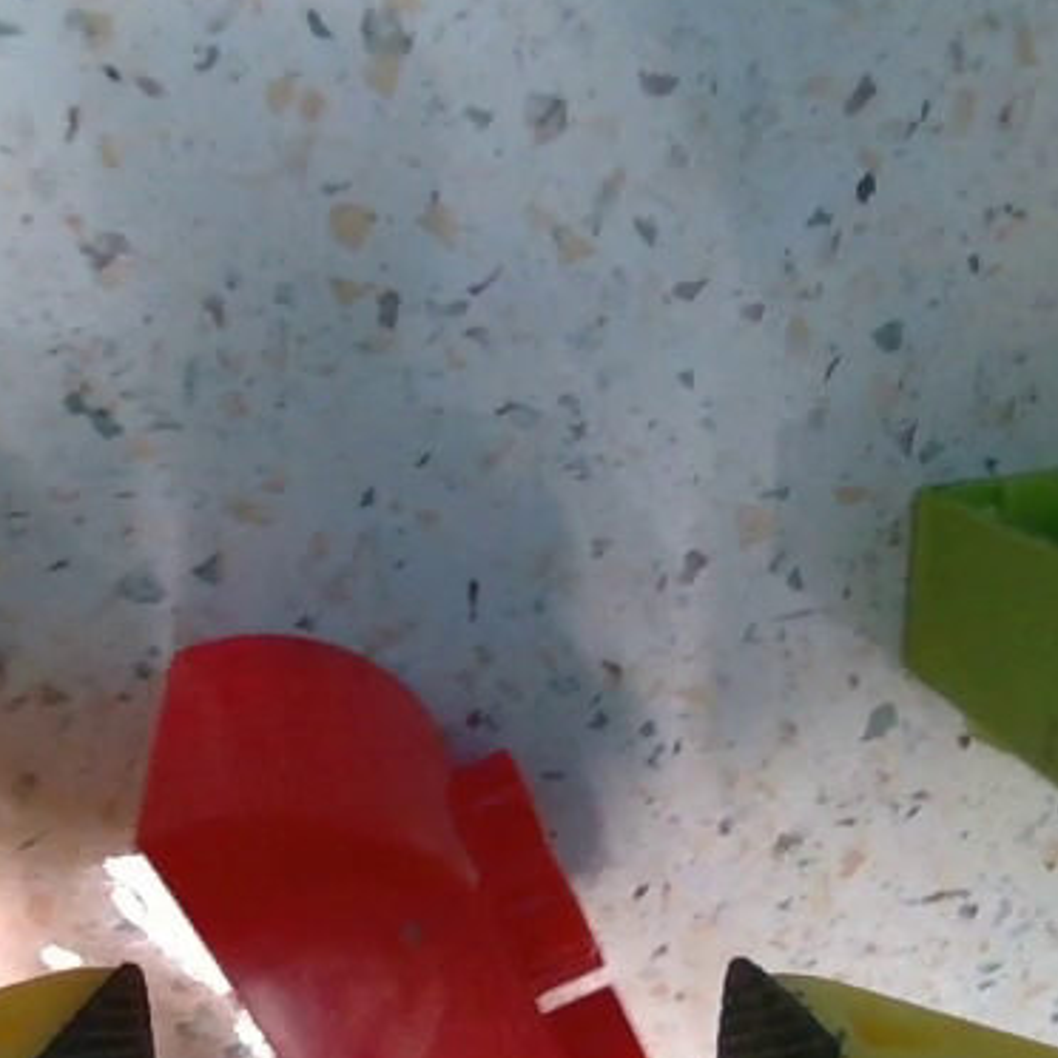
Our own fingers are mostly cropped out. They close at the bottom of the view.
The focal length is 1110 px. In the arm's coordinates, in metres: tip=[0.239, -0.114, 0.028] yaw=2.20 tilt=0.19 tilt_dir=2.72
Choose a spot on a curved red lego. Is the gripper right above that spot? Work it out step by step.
Curved red lego: at (368, 937)
Spot straight below the gripper: (435, 1028)
Error right in the image ≈ -0.006 m
Error up in the image ≈ 0.018 m
Image right, in the arm's axes = (cos(yaw), sin(yaw)) = (cos(2.20), sin(2.20)) = (-0.589, 0.808)
Image up, in the arm's axes = (-sin(yaw), cos(yaw)) = (-0.808, -0.589)
Move = error right × image right + error up × image up = -0.006 × (-0.589, 0.808) + 0.018 × (-0.808, -0.589) = (-0.011, -0.015) m
Goal = tip + move = (0.239, -0.114) + (-0.011, -0.015) = (0.228, -0.129) m
Distance to move = √((-0.011)² + (-0.015)²) = 0.019 m
Lined up (within 0.02 m)? 0.019 < 0.02, so yes
